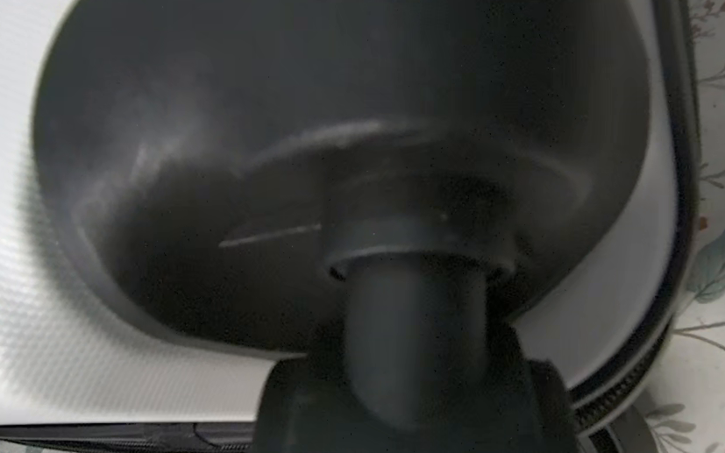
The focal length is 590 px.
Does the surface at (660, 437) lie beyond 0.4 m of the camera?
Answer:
No
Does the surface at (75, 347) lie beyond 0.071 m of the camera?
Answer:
Yes
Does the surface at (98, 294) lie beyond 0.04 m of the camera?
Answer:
Yes
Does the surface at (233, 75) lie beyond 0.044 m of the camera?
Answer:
Yes
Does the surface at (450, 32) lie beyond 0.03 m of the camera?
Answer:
Yes
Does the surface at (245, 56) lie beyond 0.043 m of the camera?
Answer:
Yes
